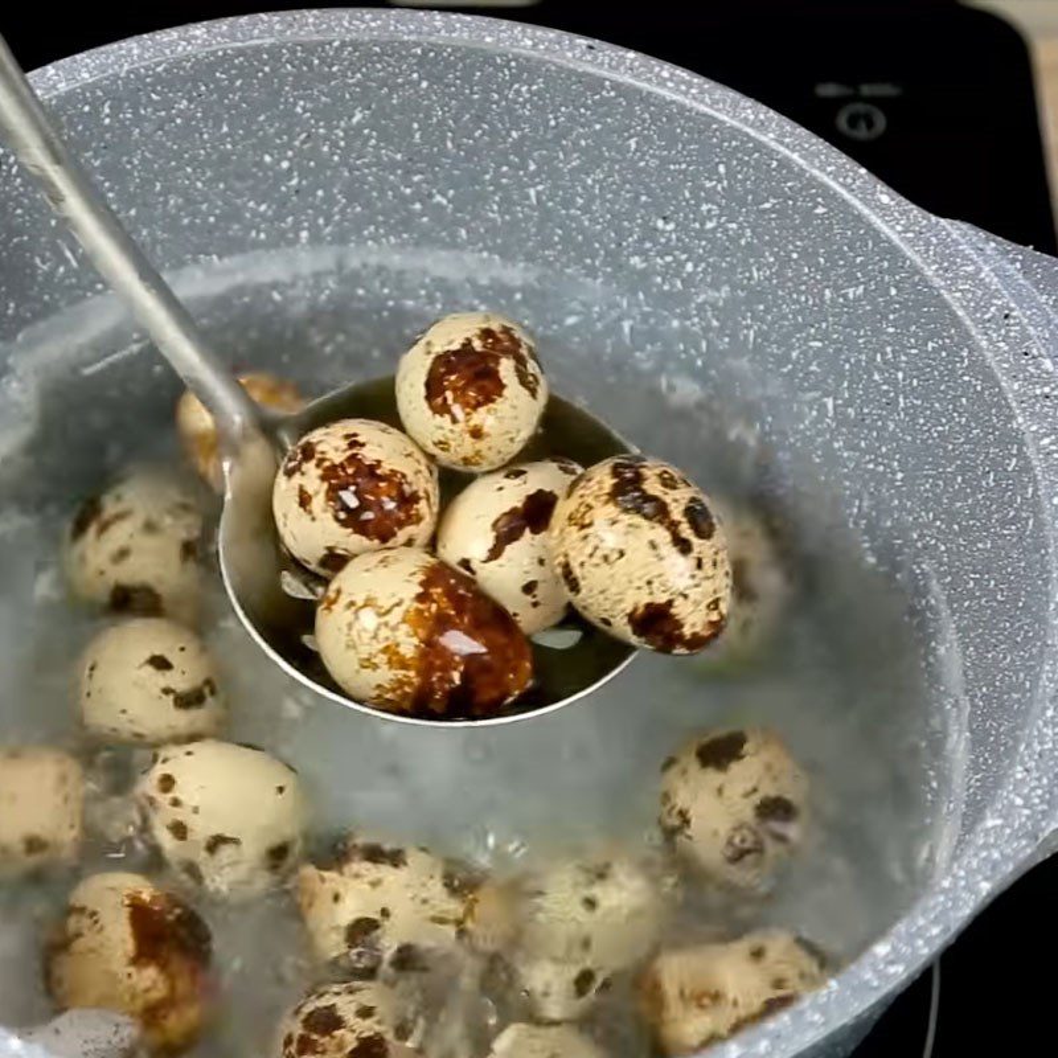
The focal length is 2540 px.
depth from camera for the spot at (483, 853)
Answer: 411 mm.
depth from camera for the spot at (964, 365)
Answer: 397 mm.
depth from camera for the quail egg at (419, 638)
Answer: 373 mm.
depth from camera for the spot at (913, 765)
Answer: 415 mm.
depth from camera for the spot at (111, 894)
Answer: 388 mm.
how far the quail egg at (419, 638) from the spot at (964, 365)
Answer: 97 mm.
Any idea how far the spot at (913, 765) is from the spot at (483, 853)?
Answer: 72 mm.
